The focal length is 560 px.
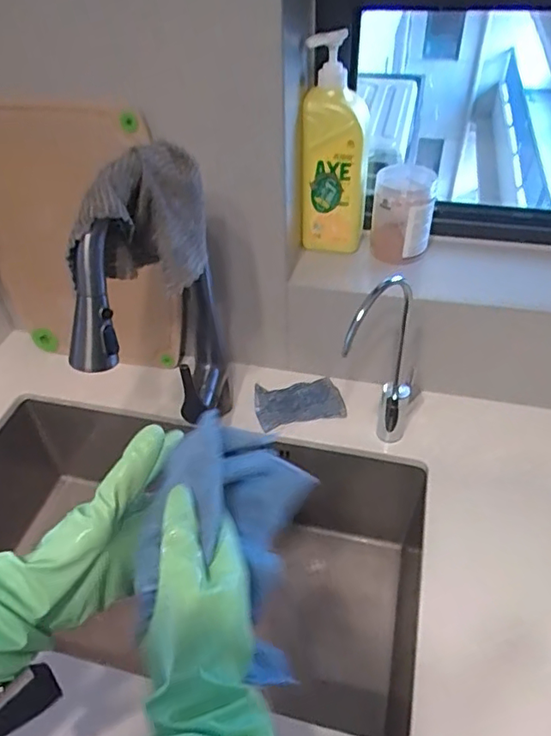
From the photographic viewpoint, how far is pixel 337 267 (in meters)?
0.869

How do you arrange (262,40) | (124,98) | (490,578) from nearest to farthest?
(262,40) → (490,578) → (124,98)

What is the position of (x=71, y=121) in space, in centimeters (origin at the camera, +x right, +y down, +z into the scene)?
(-28.1, -33.9, 77.8)

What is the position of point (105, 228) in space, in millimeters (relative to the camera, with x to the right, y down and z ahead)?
(-161, -132, 533)

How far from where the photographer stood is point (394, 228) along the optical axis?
851mm

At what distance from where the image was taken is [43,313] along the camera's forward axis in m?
1.210

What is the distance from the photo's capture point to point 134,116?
0.708 meters

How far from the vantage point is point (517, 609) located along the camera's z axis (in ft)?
2.103

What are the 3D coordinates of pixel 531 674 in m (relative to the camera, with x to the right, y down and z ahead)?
(0.267, 0.319, 0.586)

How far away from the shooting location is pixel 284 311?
34.22 inches

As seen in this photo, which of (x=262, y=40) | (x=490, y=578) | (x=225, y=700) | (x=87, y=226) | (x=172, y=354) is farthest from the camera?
(x=172, y=354)

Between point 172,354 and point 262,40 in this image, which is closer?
point 262,40

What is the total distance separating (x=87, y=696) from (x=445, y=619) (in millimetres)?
389

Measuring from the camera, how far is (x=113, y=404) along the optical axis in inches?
36.06

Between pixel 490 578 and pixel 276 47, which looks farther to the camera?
pixel 490 578

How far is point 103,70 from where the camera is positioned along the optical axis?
66.3 centimetres

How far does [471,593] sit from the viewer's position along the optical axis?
2.134ft

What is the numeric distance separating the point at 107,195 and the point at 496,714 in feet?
2.058

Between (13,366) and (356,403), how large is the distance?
59.6cm

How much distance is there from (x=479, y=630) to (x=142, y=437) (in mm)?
444

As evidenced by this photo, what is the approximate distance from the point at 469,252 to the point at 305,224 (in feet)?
0.906

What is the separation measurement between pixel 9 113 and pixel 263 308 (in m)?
0.443
